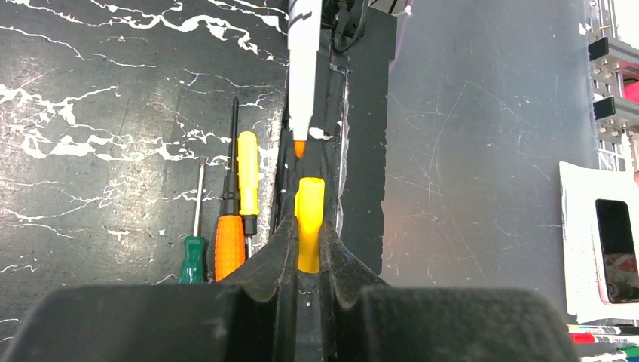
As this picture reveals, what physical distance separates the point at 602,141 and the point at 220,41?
605mm

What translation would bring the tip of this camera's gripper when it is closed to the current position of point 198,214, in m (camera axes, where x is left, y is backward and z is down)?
(0.103, -0.149, 0.010)

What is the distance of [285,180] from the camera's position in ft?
1.108

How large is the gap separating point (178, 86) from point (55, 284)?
0.655 feet

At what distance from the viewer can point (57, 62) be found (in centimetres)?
28.5

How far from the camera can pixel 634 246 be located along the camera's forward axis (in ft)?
1.585

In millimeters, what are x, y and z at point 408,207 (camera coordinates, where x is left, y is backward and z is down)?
(-110, -378, 27)

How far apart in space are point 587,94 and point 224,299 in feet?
2.297

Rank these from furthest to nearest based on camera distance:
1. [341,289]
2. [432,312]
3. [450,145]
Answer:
[450,145] → [341,289] → [432,312]

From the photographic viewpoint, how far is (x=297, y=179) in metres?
0.342

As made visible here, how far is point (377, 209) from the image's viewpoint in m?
0.363

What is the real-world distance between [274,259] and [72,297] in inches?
2.45

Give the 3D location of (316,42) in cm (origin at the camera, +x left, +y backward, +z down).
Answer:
(-0.1, -10.0, -4.4)

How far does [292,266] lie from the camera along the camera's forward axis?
0.091m

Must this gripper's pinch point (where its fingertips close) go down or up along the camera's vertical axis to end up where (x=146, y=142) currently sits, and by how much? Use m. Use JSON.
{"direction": "up", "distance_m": 0.056}

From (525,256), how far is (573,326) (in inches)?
4.54

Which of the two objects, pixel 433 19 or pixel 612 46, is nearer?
pixel 433 19

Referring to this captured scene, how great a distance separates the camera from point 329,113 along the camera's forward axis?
1.201 ft

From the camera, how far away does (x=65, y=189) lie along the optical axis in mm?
271

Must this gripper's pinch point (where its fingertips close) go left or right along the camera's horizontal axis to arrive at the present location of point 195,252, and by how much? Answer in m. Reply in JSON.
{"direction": "left", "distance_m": 0.099}

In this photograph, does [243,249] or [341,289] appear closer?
[341,289]

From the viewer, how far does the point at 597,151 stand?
1.692 feet

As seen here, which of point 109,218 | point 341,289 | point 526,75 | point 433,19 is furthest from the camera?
point 526,75

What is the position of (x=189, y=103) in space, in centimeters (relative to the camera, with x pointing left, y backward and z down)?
(12.1, -31.6, -7.9)

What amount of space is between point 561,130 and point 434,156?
0.253m

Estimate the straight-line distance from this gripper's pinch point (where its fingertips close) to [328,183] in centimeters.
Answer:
20.3

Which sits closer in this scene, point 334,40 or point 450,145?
point 334,40
